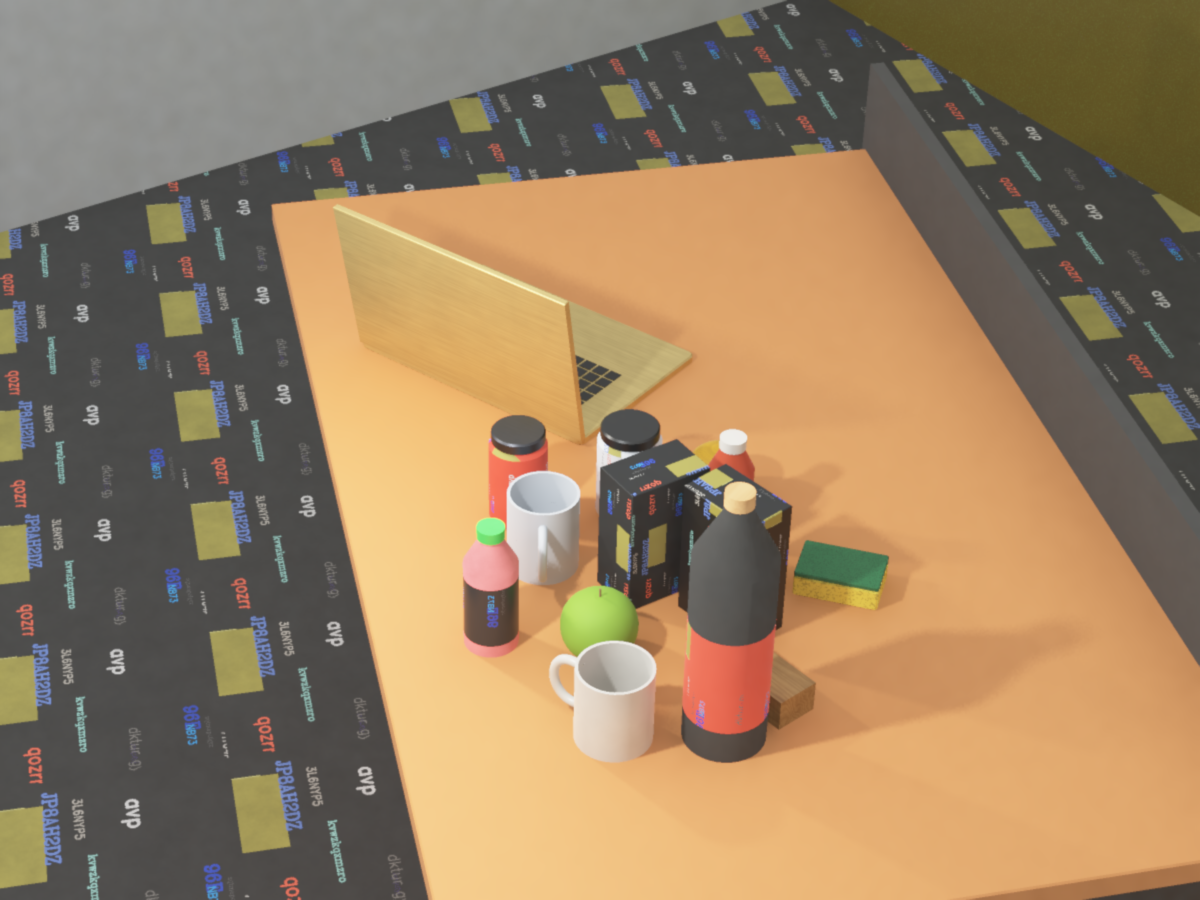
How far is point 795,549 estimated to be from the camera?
273.1 cm

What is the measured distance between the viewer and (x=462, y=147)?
17.232 feet

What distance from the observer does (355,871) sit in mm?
3496

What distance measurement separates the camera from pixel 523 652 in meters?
2.577

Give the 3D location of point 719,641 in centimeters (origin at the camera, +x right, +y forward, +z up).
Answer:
(11.7, 235.4, -18.7)

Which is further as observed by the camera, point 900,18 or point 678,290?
point 900,18

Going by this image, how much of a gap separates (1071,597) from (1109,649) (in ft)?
0.301

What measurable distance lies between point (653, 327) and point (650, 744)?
2.574ft

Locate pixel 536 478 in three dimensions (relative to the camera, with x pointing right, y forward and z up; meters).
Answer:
(-0.070, 2.678, -0.032)

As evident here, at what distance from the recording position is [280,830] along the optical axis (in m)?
3.560

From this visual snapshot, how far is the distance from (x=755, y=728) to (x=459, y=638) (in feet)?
1.168

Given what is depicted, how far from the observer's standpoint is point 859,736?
2.481 m

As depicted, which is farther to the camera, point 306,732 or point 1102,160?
point 1102,160

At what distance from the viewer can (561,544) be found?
2.643m

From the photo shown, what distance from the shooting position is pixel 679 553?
8.632 feet

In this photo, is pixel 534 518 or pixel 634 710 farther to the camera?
pixel 534 518

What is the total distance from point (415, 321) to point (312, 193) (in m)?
2.208
